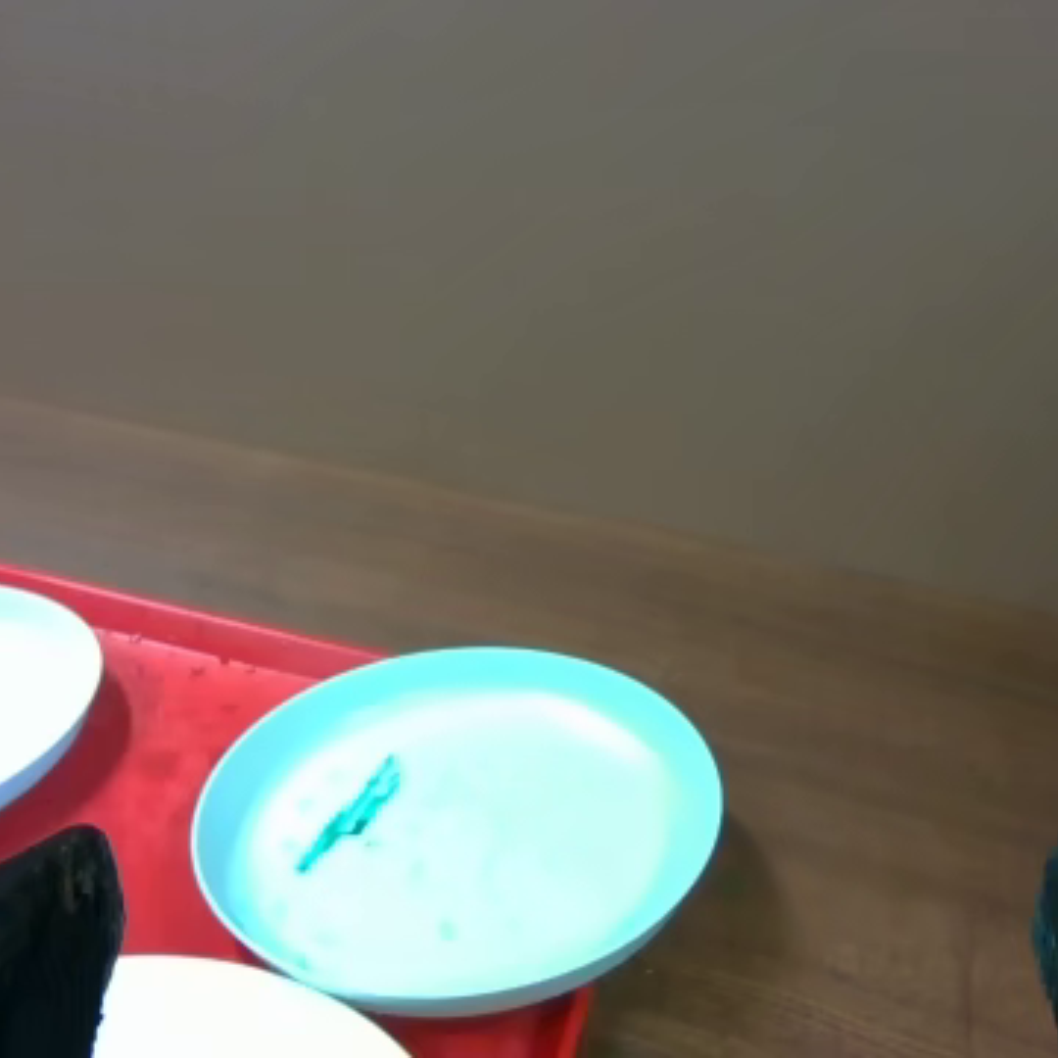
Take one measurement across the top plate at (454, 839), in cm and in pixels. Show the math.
Actual size ≈ 17.6 cm
Opposite edges: (195, 833), (715, 833)
Size in the image = 715 - 195 = 520 px
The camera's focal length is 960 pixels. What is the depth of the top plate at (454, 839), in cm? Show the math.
Distance = focal length · actual size / size in the image = 960 · 17.6 / 520 = 32.5 cm
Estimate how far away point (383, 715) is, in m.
0.399
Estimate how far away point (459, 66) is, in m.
0.560
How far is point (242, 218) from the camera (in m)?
0.631
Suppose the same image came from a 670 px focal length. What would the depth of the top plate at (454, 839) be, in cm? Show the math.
Distance = focal length · actual size / size in the image = 670 · 17.6 / 520 = 22.7 cm
